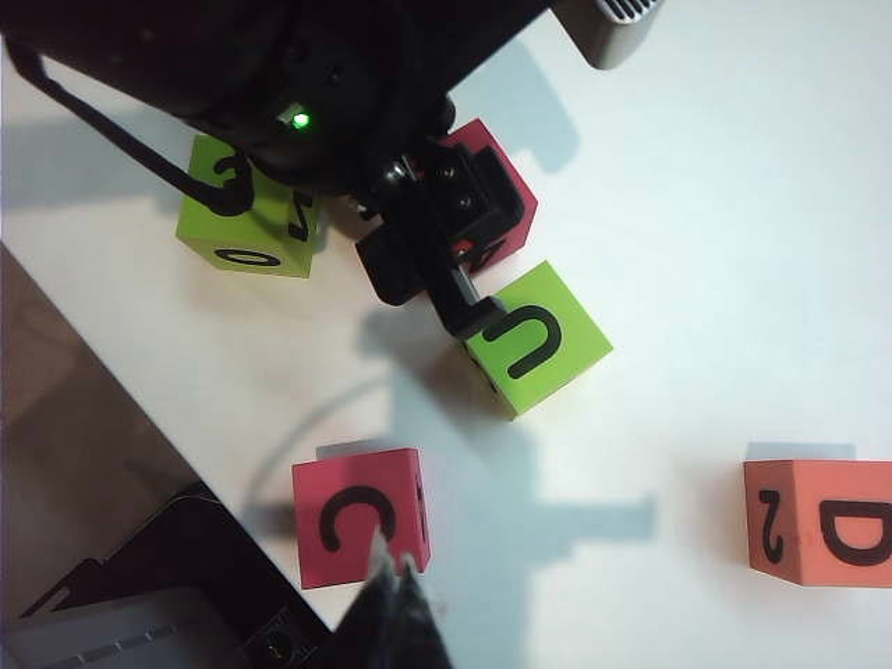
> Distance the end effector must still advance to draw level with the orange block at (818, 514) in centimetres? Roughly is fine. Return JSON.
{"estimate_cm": 12}
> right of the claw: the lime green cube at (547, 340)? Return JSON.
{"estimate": true}
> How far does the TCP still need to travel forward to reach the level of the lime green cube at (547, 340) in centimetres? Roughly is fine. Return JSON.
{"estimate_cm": 17}
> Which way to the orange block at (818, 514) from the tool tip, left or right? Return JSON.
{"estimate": "right"}
